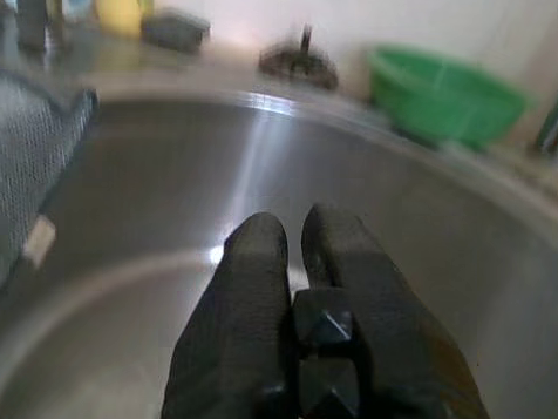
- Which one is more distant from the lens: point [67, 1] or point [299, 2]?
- The farther one is point [299, 2].
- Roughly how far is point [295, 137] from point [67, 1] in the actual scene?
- approx 20.5 cm
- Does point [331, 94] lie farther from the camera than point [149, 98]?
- Yes
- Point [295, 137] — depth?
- The camera is 37.1 cm from point [295, 137].
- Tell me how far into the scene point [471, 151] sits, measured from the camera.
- It's roughly 37.4 cm from the lens.
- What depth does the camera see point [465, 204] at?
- About 34.2 cm.
